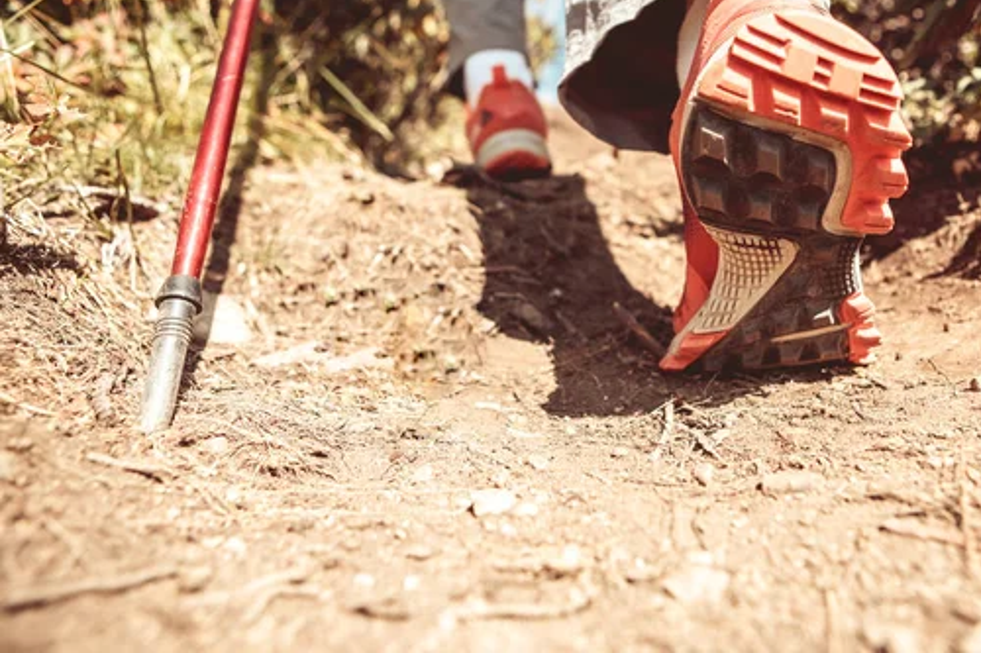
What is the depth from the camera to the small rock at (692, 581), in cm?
37.3
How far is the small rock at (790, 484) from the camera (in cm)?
42.7
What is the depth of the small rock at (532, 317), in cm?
64.3
